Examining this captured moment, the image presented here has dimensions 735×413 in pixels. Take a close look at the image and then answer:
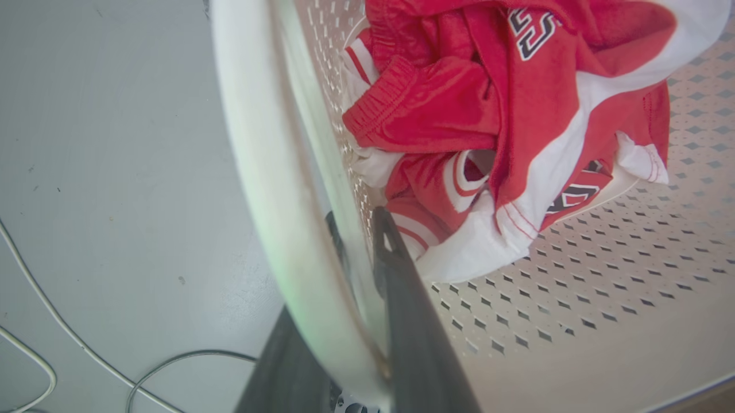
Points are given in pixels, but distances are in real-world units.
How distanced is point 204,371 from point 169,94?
414mm

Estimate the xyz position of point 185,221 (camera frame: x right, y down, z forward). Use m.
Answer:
(-0.281, 0.038, 0.431)

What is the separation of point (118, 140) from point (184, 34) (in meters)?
0.190

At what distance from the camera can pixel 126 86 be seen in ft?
1.331

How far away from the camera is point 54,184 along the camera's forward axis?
1.366ft

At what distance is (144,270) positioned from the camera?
17.17 inches

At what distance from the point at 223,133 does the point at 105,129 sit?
179 mm

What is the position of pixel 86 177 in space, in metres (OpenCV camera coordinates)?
(-0.434, -0.029, 0.419)

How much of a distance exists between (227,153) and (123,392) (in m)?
0.401

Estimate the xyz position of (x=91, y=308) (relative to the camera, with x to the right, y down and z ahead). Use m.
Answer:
(-0.438, 0.180, 0.425)

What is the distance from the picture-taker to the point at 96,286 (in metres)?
0.429

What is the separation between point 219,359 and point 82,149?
1.250 ft

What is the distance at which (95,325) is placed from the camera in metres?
0.421

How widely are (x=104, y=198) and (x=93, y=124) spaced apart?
114 mm

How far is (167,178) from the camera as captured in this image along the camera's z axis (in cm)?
42.7

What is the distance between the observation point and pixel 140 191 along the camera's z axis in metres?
0.427

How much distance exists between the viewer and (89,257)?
430 millimetres

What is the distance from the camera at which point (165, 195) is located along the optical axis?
43.0 centimetres
